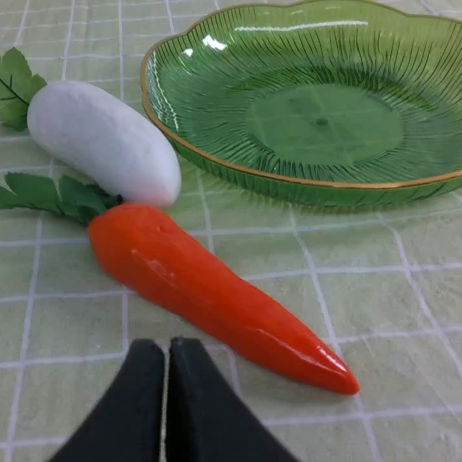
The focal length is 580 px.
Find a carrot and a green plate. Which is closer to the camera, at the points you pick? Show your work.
Carrot: pixel (149, 254), depth: about 27.1 cm
Green plate: pixel (346, 103), depth: about 42.2 cm
Compare the depths: 27.1 < 42.2
Closer: carrot
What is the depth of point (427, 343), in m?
0.263
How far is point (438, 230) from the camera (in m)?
0.316
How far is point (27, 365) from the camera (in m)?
0.265
